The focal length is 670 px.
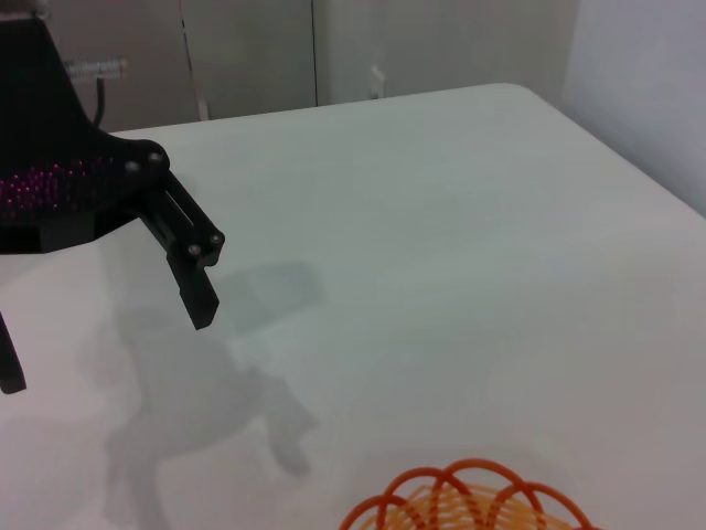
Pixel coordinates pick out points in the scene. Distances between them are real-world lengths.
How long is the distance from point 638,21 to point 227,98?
58.33 inches

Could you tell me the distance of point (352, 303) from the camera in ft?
1.487

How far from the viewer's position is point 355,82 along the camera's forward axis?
4.964ft

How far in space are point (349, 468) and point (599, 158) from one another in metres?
0.415

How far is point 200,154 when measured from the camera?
2.000 ft

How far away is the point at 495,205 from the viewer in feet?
1.825

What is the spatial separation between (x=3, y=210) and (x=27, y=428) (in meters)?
0.174

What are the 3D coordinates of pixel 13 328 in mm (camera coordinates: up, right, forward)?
(-39, -218, 424)

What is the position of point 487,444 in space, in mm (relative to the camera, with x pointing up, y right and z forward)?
(-97, 69, 365)

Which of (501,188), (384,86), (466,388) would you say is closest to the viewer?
(466,388)

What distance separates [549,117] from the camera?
69.5 cm

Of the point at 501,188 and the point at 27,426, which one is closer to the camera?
the point at 27,426

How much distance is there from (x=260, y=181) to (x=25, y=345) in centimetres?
23.5

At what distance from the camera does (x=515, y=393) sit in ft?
1.293

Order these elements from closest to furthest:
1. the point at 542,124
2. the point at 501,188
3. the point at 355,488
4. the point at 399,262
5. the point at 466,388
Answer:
1. the point at 355,488
2. the point at 466,388
3. the point at 399,262
4. the point at 501,188
5. the point at 542,124

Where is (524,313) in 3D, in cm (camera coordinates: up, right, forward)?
(-3.1, 11.1, 45.1)

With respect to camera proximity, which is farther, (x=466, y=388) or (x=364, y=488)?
(x=466, y=388)

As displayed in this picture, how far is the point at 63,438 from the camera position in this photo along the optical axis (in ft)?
1.178

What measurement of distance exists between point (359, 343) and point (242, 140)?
11.44 inches

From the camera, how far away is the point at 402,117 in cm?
68.6

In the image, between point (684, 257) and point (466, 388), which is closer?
point (466, 388)

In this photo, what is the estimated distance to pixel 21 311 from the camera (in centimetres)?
43.6

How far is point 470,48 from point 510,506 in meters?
0.764
